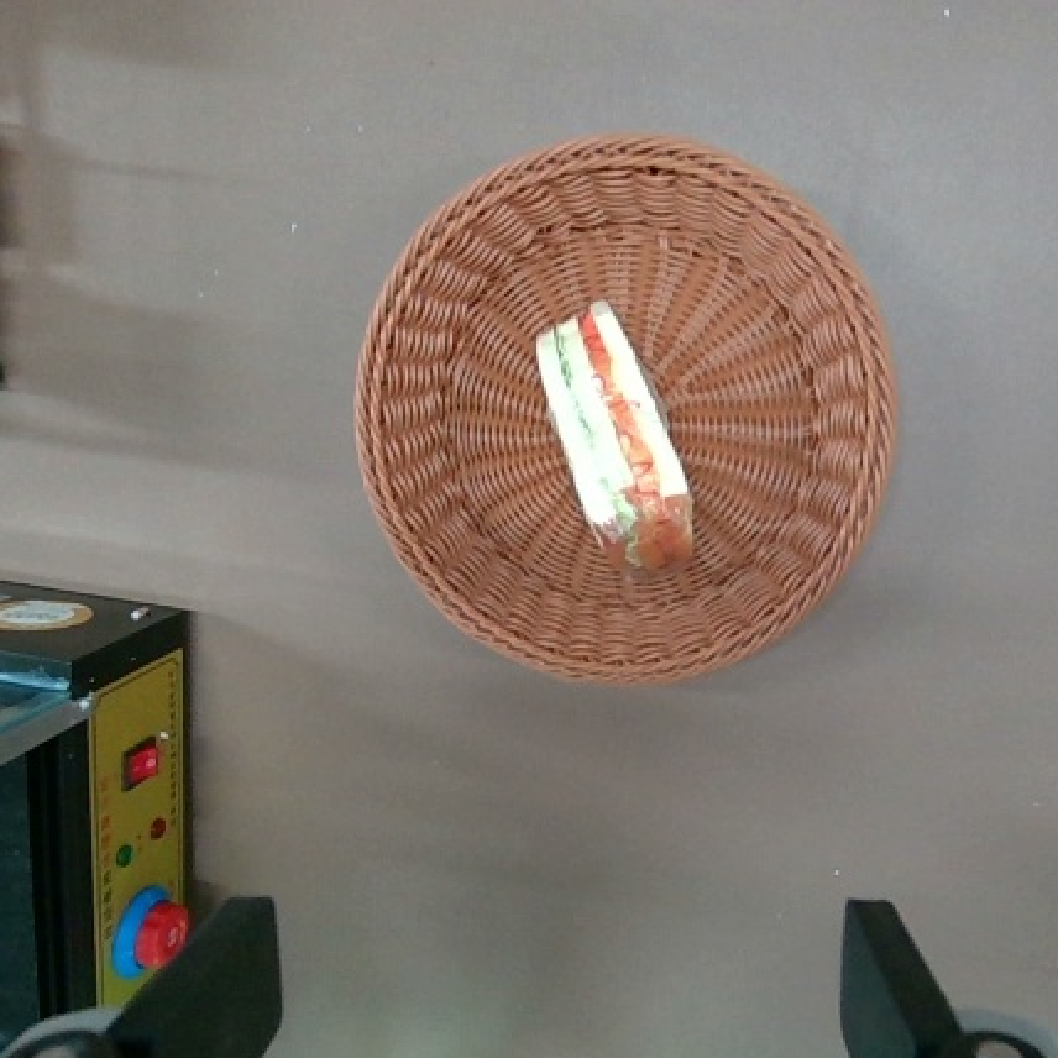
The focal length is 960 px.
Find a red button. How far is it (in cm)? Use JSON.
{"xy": [142, 765], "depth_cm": 60.9}
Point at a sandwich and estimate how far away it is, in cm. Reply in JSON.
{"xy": [614, 438], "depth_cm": 46.7}
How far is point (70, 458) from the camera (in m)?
0.613
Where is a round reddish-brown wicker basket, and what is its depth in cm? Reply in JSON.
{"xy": [436, 495], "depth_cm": 56.2}
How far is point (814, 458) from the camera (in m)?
0.539
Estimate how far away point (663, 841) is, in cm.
63.3
